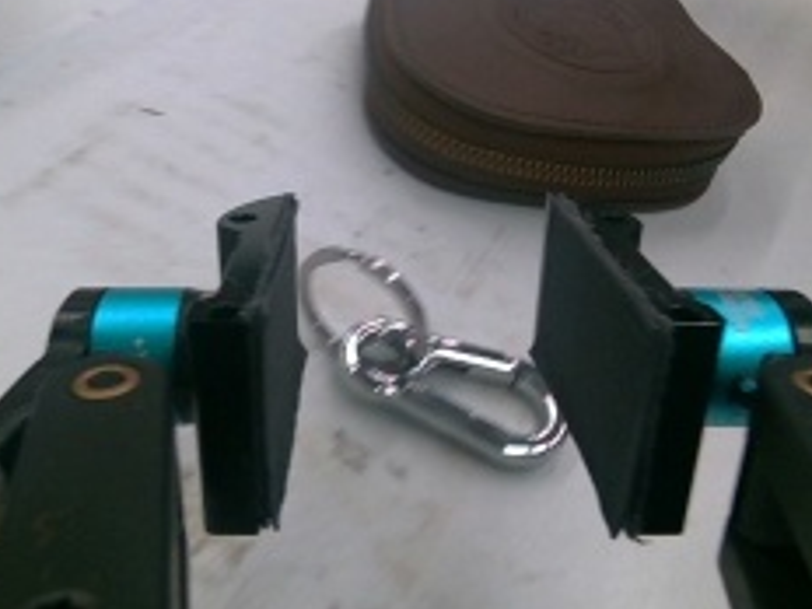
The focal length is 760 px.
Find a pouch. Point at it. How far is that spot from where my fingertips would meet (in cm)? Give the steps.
Where the fingertips would meet: pixel (418, 302), depth ≈ 11.4 cm
Pouch: pixel (558, 78), depth ≈ 19.9 cm
Ahead = object depth - fingertip depth = 19.9 - 11.4 = 8.5 cm
Right of the fingertips ≈ 4.4 cm
Down from the fingertips ≈ -5.3 cm
Distance = √(ahead² + right² + down²) = √(8.5² + 4.4² + (-5.3)²) = 10.9 cm
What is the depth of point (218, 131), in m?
0.205
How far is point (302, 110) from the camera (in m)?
0.217
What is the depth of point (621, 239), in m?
0.097
